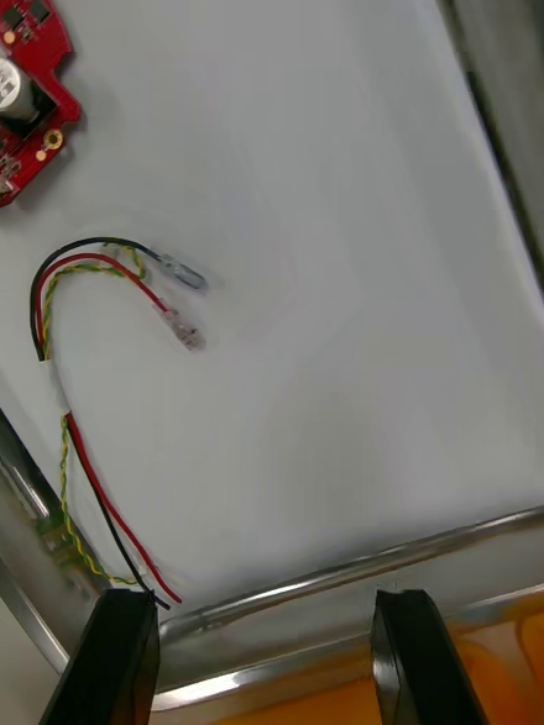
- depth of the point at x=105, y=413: 19.8 cm
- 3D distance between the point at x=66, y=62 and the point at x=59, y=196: 4.4 cm
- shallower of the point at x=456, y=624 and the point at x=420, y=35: the point at x=420, y=35
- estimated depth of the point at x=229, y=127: 16.3 cm
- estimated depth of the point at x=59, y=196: 17.6 cm
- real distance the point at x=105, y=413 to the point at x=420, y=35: 17.3 cm
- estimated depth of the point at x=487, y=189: 16.0 cm
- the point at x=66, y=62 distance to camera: 16.3 cm
